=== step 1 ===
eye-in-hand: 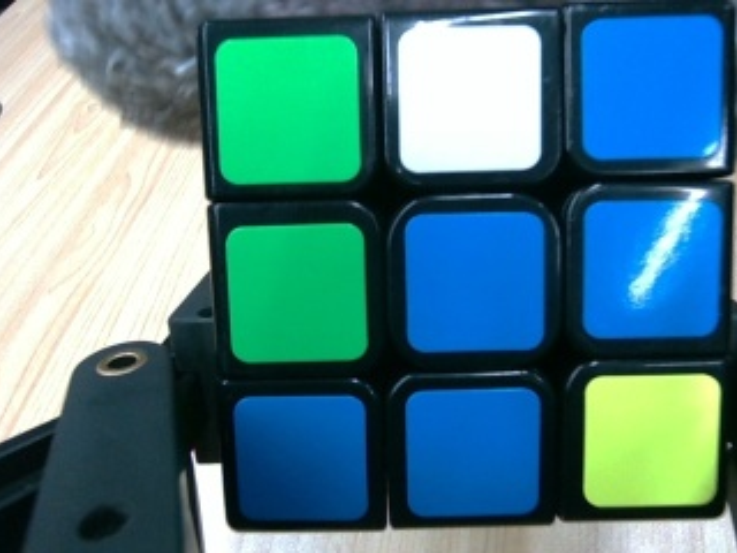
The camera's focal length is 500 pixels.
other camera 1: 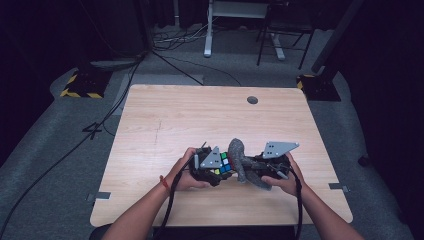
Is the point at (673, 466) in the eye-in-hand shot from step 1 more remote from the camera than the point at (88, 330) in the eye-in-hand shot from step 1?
no
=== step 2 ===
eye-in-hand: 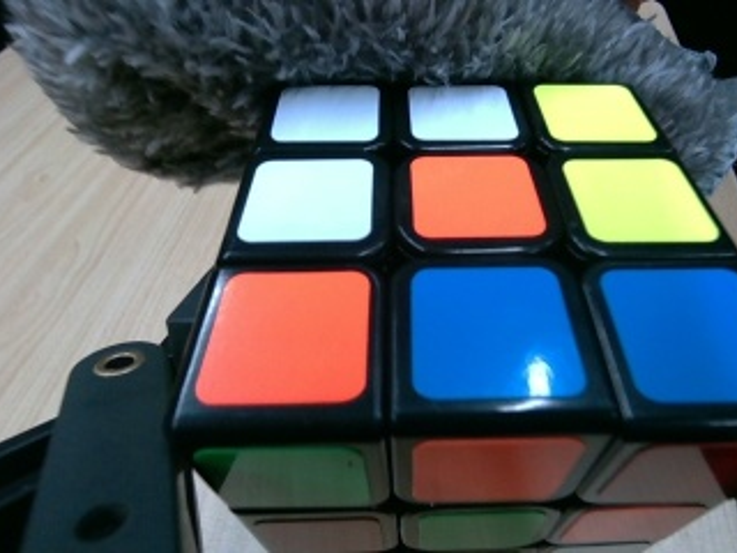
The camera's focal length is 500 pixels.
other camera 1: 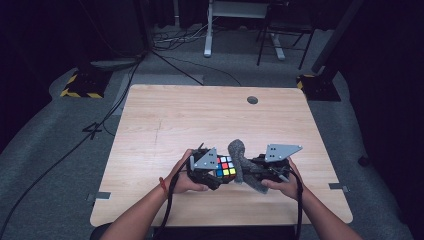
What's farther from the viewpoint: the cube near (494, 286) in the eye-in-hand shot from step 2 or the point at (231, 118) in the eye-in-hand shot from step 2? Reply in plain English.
Seen from the camera, of the cube near (494, 286) in the eye-in-hand shot from step 2 and the point at (231, 118) in the eye-in-hand shot from step 2 the further one is the point at (231, 118) in the eye-in-hand shot from step 2.
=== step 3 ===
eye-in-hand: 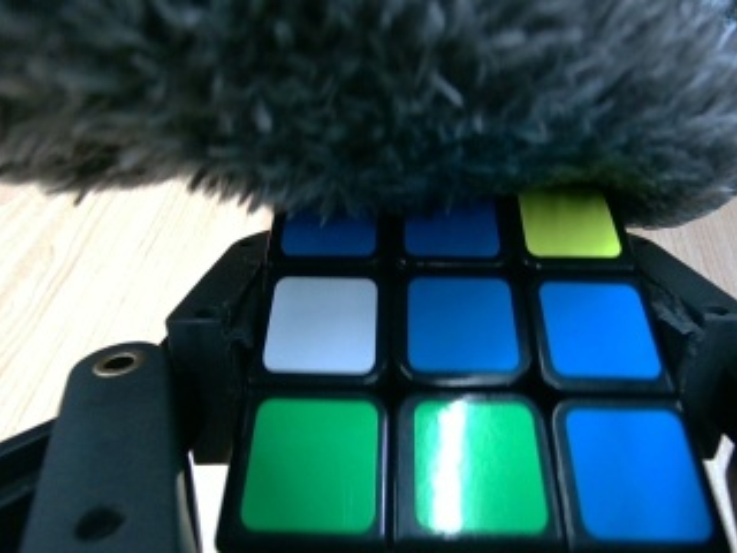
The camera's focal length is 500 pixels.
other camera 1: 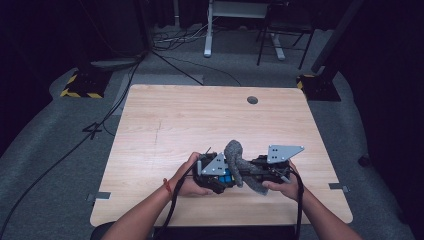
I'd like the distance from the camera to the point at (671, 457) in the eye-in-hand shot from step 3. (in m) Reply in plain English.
The point at (671, 457) in the eye-in-hand shot from step 3 appears at a camera distance of 0.058 metres.
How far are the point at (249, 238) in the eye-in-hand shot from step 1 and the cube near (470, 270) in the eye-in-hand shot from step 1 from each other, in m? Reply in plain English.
The distance of the point at (249, 238) in the eye-in-hand shot from step 1 from the cube near (470, 270) in the eye-in-hand shot from step 1 is about 0.030 metres.
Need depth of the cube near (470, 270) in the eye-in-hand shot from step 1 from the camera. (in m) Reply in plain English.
The cube near (470, 270) in the eye-in-hand shot from step 1 is at a depth of 0.066 metres.
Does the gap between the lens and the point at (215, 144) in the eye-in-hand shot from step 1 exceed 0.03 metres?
yes
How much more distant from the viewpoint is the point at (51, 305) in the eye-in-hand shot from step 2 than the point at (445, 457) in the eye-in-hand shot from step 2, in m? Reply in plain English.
The extra depth of the point at (51, 305) in the eye-in-hand shot from step 2 over the point at (445, 457) in the eye-in-hand shot from step 2 is 0.203 metres.
